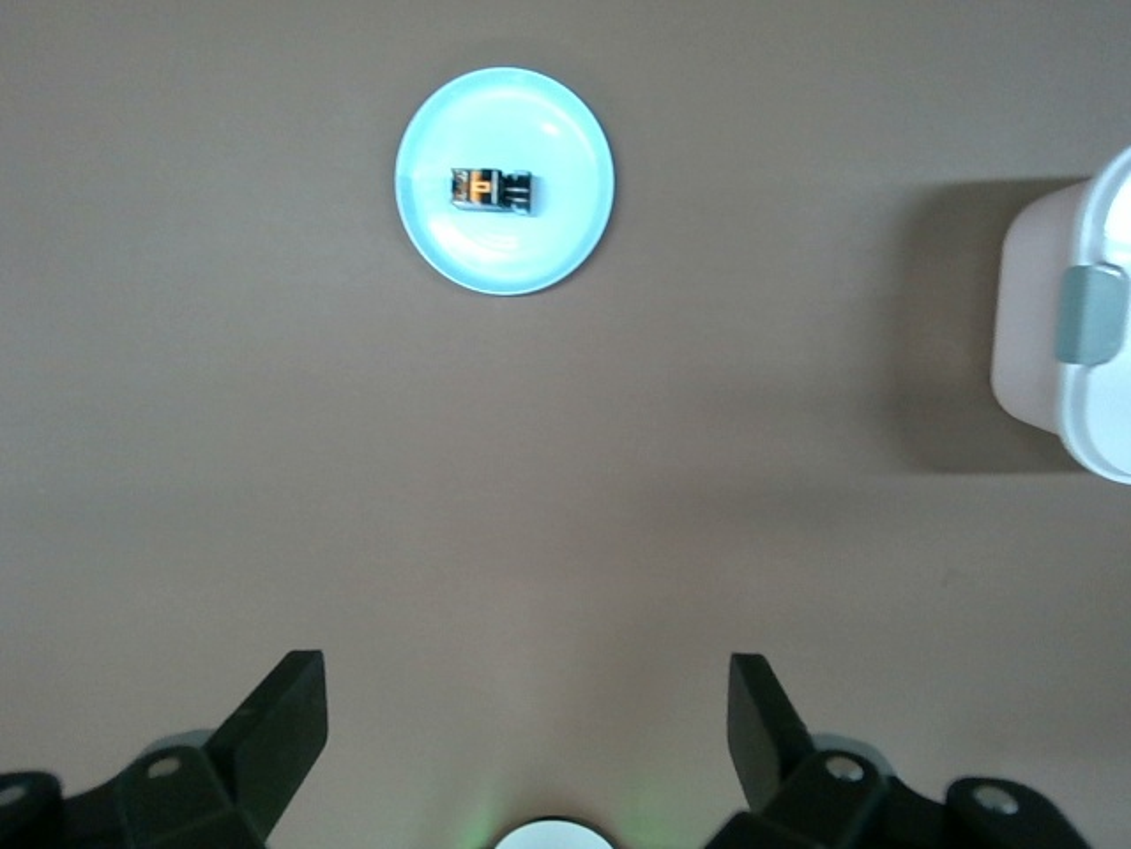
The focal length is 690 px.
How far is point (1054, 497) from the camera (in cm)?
63.4
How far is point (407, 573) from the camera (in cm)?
66.8
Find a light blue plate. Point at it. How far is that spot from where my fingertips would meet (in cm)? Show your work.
Where the fingertips would meet: at (528, 691), depth ≈ 16.4 cm
Light blue plate: at (508, 119), depth ≈ 58.1 cm
Ahead = object depth − fingertip depth = 58.1 − 16.4 = 41.7 cm
Right of the fingertips ≈ -4.3 cm
Down from the fingertips ≈ -32.8 cm
Total distance = √(ahead² + right² + down²) = √(41.7² + (-4.3)² + (-32.8)²) = 53.2 cm
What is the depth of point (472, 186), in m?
0.564
